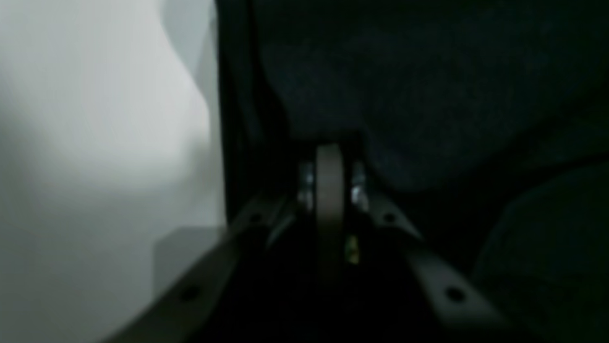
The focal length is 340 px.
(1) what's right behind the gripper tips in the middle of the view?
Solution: the dark cloth
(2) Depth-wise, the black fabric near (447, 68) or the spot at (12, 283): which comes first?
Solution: The black fabric near (447, 68).
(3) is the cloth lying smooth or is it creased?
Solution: it's creased, with a few folds running through it.
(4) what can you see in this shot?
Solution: dark cloth, a pale surface and the gripper
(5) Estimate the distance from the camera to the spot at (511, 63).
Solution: 11.9 centimeters.
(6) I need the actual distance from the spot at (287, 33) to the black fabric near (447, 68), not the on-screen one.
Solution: 6.0 centimeters.
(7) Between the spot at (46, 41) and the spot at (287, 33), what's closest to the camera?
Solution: The spot at (287, 33).
